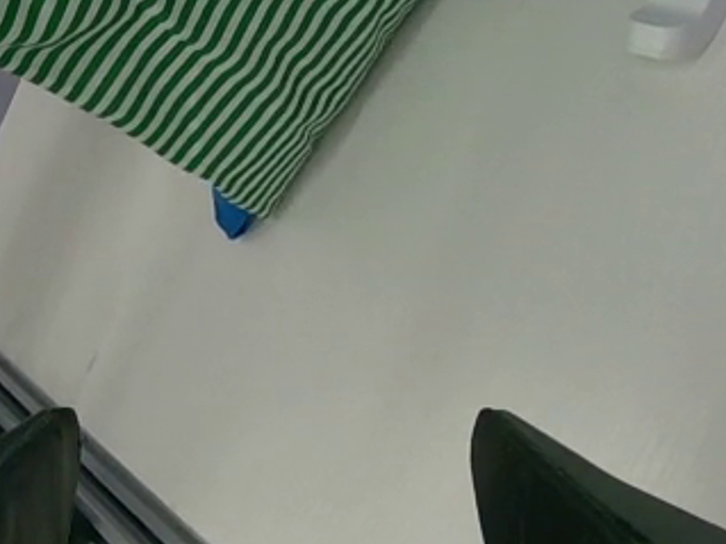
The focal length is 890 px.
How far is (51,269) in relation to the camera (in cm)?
69.5

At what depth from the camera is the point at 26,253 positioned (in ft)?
2.38

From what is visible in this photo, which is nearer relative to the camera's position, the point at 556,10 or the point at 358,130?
the point at 556,10

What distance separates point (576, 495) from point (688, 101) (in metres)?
0.36

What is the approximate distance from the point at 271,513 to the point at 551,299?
197mm

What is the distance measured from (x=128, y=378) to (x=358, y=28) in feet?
0.93

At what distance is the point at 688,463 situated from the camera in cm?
37.6

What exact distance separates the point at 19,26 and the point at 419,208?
22.8 centimetres

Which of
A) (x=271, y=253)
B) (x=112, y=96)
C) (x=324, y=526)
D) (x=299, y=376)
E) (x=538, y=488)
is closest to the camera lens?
(x=538, y=488)

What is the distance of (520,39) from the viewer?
486 mm

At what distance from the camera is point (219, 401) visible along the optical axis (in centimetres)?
54.5

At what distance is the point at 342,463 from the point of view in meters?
0.48

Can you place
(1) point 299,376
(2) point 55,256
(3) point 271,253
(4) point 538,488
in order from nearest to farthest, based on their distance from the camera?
(4) point 538,488 → (1) point 299,376 → (3) point 271,253 → (2) point 55,256

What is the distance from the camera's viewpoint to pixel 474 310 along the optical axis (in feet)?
1.50

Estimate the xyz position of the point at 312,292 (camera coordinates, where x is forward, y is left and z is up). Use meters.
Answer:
(0.524, 0.030, -0.012)

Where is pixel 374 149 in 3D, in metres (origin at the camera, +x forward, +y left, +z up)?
(0.526, -0.006, 0.071)

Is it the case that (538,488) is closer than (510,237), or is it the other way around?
(538,488)

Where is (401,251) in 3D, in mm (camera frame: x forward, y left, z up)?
(494, -20, 11)

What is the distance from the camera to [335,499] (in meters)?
0.47

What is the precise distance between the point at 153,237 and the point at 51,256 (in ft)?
0.41

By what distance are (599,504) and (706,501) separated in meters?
0.30

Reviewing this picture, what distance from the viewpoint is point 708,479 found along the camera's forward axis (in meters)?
0.37
